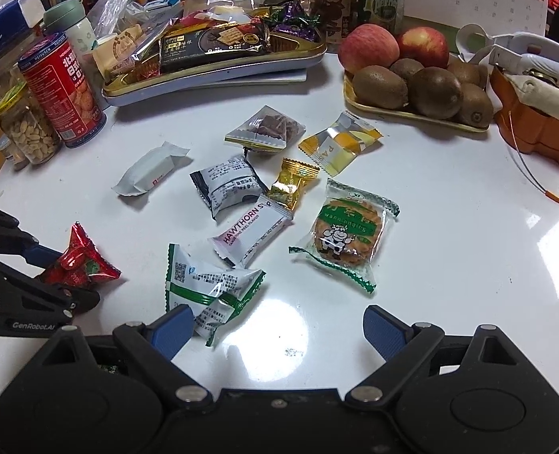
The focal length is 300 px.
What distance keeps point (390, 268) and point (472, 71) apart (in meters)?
0.310

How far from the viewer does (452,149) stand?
11.22 inches

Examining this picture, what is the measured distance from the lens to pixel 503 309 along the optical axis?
0.189 metres

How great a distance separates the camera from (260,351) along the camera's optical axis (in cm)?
19.4

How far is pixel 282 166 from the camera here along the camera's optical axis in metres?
0.268

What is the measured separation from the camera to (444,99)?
0.253 meters

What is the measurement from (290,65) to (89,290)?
32.3 cm

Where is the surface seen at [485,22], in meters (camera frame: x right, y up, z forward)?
(0.314, 0.318, 0.291)

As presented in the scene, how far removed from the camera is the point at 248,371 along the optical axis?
0.187 m

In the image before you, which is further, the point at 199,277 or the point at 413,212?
the point at 413,212

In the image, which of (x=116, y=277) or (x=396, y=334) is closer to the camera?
(x=396, y=334)

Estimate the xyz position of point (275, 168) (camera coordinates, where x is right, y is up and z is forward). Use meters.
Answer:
(-0.004, 0.055, 0.281)

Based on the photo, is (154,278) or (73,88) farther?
(73,88)

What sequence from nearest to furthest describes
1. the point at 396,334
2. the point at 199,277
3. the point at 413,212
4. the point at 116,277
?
the point at 396,334 → the point at 199,277 → the point at 116,277 → the point at 413,212

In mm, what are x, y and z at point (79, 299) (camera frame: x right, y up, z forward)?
(-157, -56, 190)

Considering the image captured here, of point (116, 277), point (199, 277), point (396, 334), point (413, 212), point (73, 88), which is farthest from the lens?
point (73, 88)

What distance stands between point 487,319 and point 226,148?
0.294 meters

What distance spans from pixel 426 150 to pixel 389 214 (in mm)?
103

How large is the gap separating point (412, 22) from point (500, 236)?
1.085 ft

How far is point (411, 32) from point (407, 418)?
0.420m

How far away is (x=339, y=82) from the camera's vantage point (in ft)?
1.182

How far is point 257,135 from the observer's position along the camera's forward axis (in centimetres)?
25.9

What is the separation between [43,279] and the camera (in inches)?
7.45
